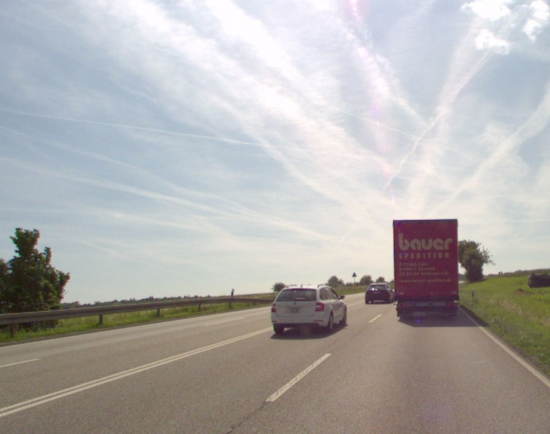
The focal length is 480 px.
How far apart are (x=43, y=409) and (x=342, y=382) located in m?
3.78

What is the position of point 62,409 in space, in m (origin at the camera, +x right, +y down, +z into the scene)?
(-2.50, 2.40, 6.68)

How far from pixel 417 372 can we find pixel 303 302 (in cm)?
590

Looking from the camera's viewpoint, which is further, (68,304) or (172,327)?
(68,304)

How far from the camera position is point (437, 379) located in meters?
6.73

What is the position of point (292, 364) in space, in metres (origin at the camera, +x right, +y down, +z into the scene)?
(0.38, 2.74, 9.10)

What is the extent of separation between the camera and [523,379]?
6.29 meters

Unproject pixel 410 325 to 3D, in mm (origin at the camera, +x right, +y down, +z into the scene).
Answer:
(4573, 3565, 15458)

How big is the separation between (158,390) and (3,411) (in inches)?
68.3

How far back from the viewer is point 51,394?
7.74m

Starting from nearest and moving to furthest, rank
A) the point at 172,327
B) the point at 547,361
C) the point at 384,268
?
the point at 547,361, the point at 384,268, the point at 172,327

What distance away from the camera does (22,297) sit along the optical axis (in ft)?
67.3

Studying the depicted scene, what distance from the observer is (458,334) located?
1237 cm

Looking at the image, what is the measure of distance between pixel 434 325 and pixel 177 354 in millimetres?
8104

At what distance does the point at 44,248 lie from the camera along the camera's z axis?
22207 mm

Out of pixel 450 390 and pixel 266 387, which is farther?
pixel 266 387

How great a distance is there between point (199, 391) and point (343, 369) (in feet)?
7.82

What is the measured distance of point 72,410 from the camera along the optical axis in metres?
6.69

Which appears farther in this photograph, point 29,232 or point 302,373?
point 29,232

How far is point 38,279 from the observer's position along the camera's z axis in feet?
70.4

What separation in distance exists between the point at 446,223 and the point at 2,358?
1374cm

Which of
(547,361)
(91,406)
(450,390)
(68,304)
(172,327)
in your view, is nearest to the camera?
(450,390)

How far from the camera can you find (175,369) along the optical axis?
30.5ft
